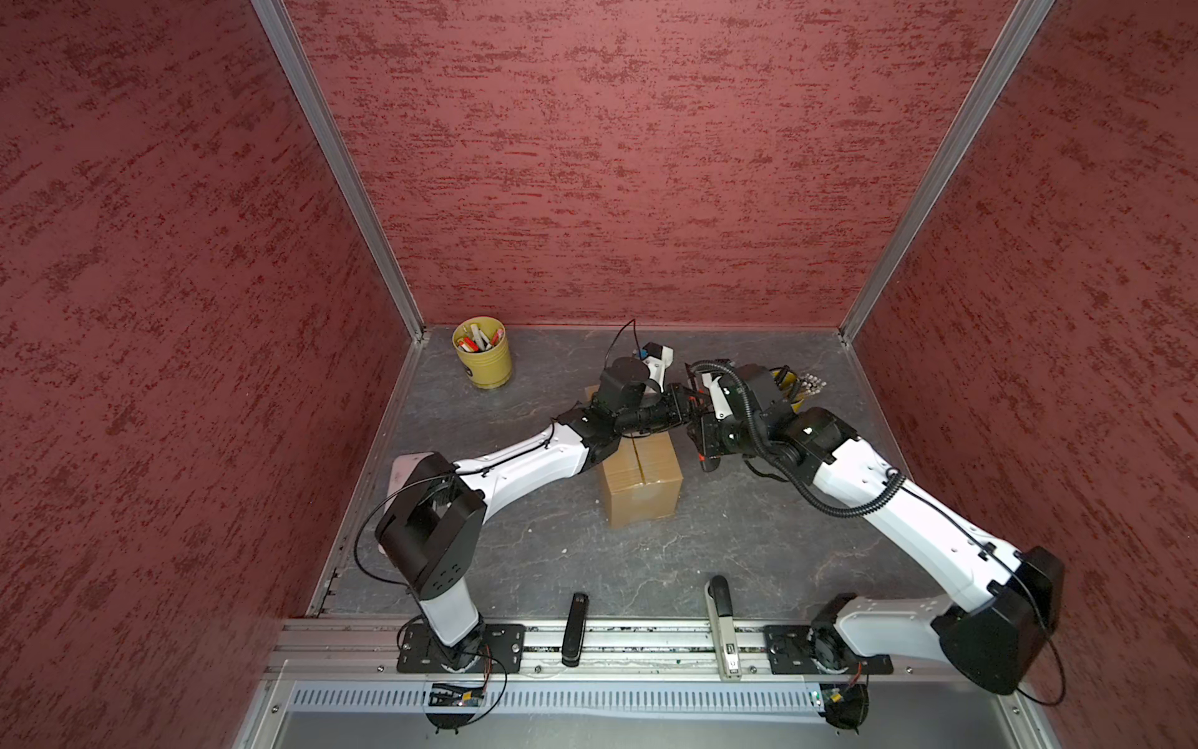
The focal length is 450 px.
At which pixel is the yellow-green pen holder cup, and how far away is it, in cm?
(488, 365), 100.2 cm
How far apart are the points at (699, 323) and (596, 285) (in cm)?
31.5
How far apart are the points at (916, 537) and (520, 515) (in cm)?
68.2
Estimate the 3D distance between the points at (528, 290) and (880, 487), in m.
0.911
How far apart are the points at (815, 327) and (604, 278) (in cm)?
61.2
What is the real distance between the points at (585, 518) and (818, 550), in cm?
45.4
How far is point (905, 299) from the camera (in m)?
1.046
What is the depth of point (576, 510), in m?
0.915
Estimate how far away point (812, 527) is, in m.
0.894
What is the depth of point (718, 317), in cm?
124.3
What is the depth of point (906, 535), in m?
0.462
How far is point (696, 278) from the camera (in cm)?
112.7
